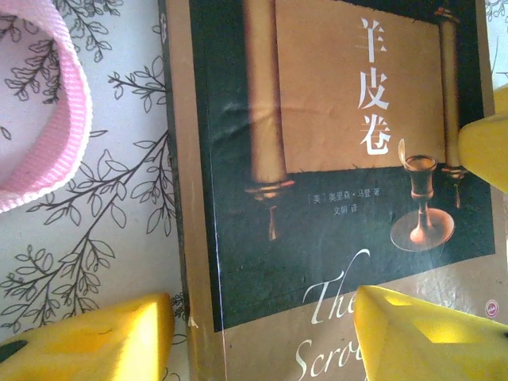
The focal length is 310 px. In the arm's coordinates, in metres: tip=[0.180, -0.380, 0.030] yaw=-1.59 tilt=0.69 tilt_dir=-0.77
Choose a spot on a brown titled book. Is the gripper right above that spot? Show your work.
Brown titled book: at (318, 113)
Spot straight below the gripper: (262, 304)
Offset right in the picture ≈ 0.021 m
Offset up in the picture ≈ 0.060 m
Picture right, in the arm's axes = (cos(yaw), sin(yaw)) = (cos(-1.59), sin(-1.59)) = (-0.019, -1.000)
Picture up, in the arm's axes = (-sin(yaw), cos(yaw)) = (1.000, -0.019)
Move = offset right · picture right + offset up · picture up = 0.021 · (-0.019, -1.000) + 0.060 · (1.000, -0.019) = (0.060, -0.022) m
New position = tip + move = (0.180, -0.380) + (0.060, -0.022) = (0.240, -0.402) m
Length of the move = √(0.060² + (-0.022)²) = 0.064 m
Lined up (within 0.02 m)? 0.064 ≥ 0.02, so no
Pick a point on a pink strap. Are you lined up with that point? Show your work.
Pink strap: at (51, 162)
Spot straight below the gripper: (262, 304)
Offset right in the picture ≈ -0.055 m
Offset up in the picture ≈ 0.043 m
Picture right, in the arm's axes = (cos(yaw), sin(yaw)) = (cos(-1.59), sin(-1.59)) = (-0.019, -1.000)
Picture up, in the arm's axes = (-sin(yaw), cos(yaw)) = (1.000, -0.019)
Move = offset right · picture right + offset up · picture up = -0.055 · (-0.019, -1.000) + 0.043 · (1.000, -0.019) = (0.044, 0.054) m
New position = tip + move = (0.180, -0.380) + (0.044, 0.054) = (0.224, -0.326) m
Length of the move = √(0.044² + 0.054²) = 0.070 m
Lined up (within 0.02 m)? 0.070 ≥ 0.02, so no
